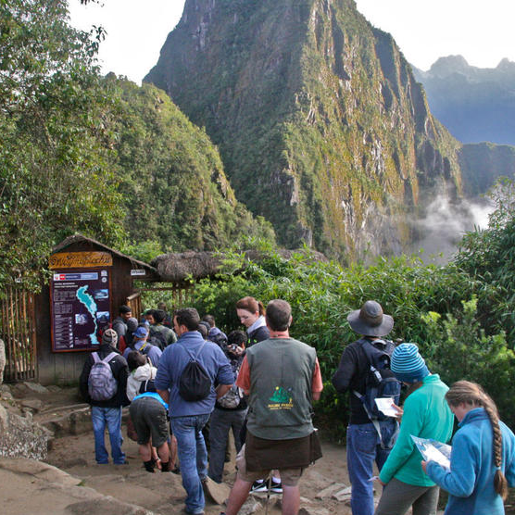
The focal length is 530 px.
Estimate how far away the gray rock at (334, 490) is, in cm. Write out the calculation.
Edges: (315, 495), (349, 493)
Physical size ≈ 31.2 cm
Size in pixels = √((349 − 315)² + (495 − 493)²) = 34 px
Depth = focal length × physical size / size in pixels = 530 × 31.2 / 34 = 486.4 cm
